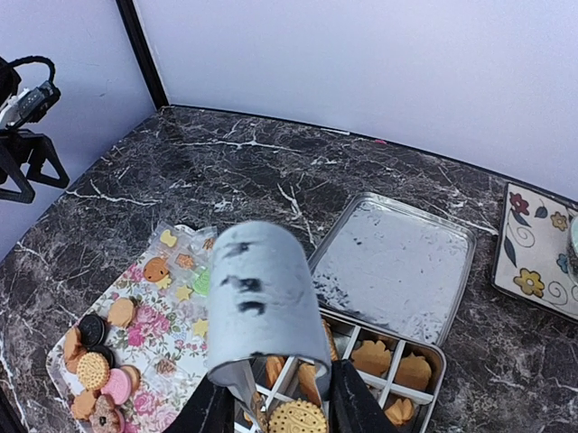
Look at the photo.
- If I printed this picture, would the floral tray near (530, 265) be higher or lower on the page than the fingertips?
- The floral tray near (530, 265) is higher in the picture.
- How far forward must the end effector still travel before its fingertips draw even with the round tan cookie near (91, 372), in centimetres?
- About 11.6 cm along the axis.
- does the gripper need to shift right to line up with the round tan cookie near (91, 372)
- no
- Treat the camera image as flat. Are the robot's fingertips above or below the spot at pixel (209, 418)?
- The robot's fingertips appear above the spot at pixel (209, 418) in the camera image.
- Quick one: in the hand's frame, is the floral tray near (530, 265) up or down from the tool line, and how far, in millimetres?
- In the gripper frame, the vertical correction needed to align with the floral tray near (530, 265) is 106 mm down.
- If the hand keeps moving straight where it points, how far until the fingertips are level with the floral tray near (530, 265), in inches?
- Roughly 7.7 in.
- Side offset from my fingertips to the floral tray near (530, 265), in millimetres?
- 331 mm to the right, approximately.
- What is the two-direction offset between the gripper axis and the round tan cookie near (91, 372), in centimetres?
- Shift 22.3 cm to the left and 20.0 cm down.
